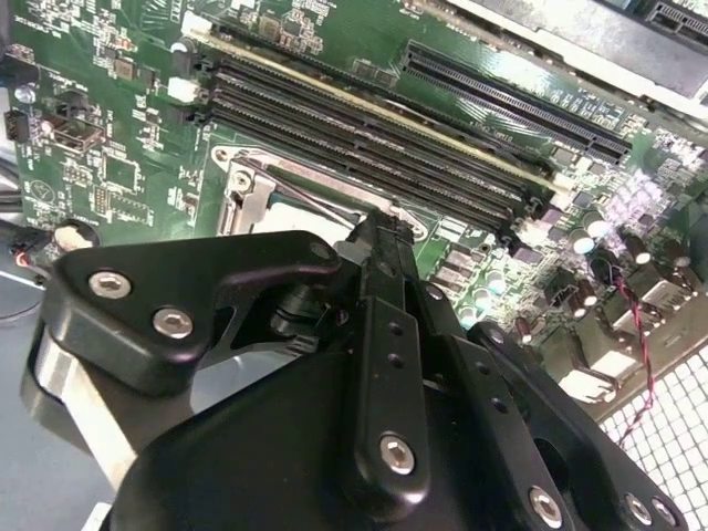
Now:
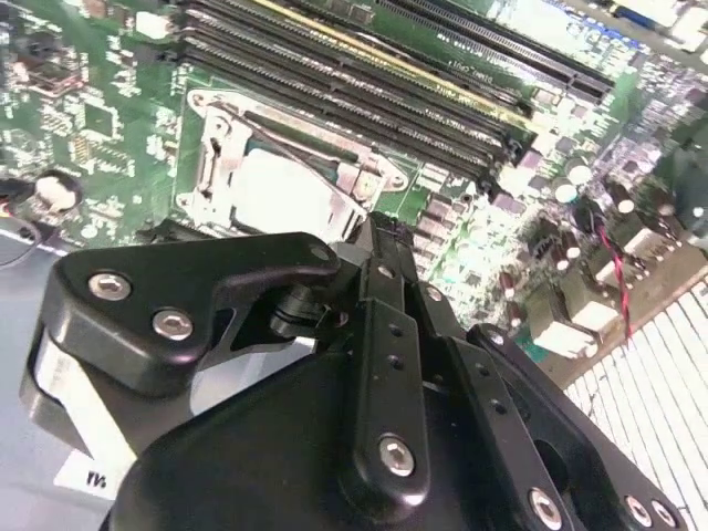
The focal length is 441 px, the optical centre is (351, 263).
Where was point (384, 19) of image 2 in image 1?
[408, 82]
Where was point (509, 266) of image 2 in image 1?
[525, 311]
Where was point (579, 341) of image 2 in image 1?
[597, 387]
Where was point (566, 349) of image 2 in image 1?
[585, 394]
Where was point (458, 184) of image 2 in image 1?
[477, 235]
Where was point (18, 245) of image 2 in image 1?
[34, 292]
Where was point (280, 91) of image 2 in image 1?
[303, 147]
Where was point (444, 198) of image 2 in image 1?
[462, 248]
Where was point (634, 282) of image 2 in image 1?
[651, 329]
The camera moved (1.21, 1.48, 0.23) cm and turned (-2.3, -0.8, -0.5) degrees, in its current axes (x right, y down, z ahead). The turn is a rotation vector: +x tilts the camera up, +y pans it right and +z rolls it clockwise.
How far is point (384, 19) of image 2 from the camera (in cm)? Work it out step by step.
In image 1: (408, 82)
Lens distortion: small
With the camera's turn undone = (408, 82) rotated by (2.3, 0.8, 0.5) degrees = (417, 61)
Parallax in y = 61 − 19 = 42 px
Pixels from centre = 61 − 263 = -202 px
Depth = (focal length × move down − pixels from centre × move ahead) ÷ parallax = (441 × 1.48 − (-202) × 0.23) ÷ 42 = (652.68 − (-46.46)) ÷ 42 = 699.14 ÷ 42 = 16.6 cm
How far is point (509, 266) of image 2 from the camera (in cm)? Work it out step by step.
In image 1: (525, 311)
Lens distortion: small
With the camera's turn undone = (525, 311) rotated by (2.3, 0.8, 0.5) degrees = (531, 295)
Parallax in y = 295 − 266 = 29 px
Pixels from centre = 295 − 263 = 32 px
Depth = (focal length × move down − pixels from centre × move ahead) ÷ parallax = (441 × 1.48 − 32 × 0.23) ÷ 29 = (652.68 − 7.36) ÷ 29 = 645.32 ÷ 29 = 22.3 cm
